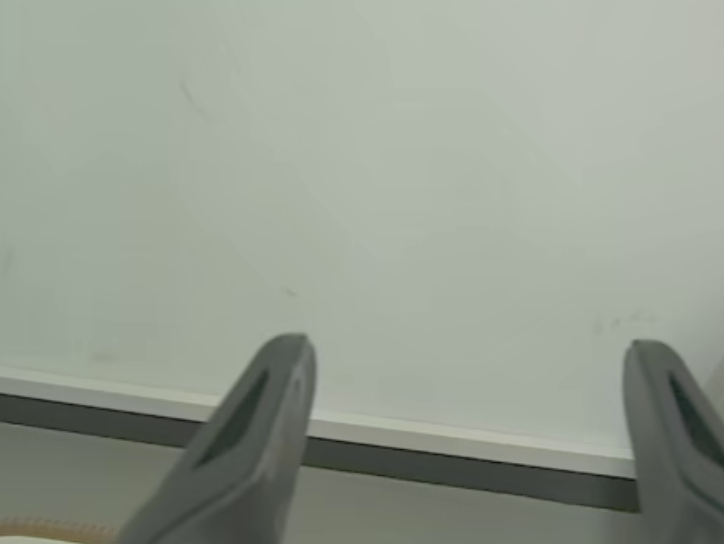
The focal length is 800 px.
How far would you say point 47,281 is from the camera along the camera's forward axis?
792mm

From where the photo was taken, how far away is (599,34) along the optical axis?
55.0 cm

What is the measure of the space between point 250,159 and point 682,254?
0.360 m

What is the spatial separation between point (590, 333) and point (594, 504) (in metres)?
0.193

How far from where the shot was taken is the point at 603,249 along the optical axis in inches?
24.43

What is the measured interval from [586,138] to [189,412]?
471 mm

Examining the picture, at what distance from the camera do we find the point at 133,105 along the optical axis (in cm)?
68.3

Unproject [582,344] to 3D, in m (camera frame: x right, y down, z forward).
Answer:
(0.190, 0.063, 0.664)

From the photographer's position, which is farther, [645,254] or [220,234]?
[220,234]

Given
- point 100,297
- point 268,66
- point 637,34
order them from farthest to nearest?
point 100,297 > point 268,66 > point 637,34

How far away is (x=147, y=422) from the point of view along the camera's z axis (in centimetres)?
83.8

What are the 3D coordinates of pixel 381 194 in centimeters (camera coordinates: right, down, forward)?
(1.6, -6.3, 65.6)

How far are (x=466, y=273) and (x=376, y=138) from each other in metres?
0.135

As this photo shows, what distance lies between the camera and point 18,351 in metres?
0.844

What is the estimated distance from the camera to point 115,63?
0.671 meters

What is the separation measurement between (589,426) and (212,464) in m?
0.664

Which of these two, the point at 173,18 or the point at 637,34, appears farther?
the point at 173,18

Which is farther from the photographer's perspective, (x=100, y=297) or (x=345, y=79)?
(x=100, y=297)

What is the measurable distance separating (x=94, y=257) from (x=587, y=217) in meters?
0.449

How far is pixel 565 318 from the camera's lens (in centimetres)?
65.9

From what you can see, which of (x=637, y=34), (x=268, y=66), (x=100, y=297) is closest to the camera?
(x=637, y=34)

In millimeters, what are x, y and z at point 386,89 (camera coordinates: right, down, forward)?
(19, -139, 614)

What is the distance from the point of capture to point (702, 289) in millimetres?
611
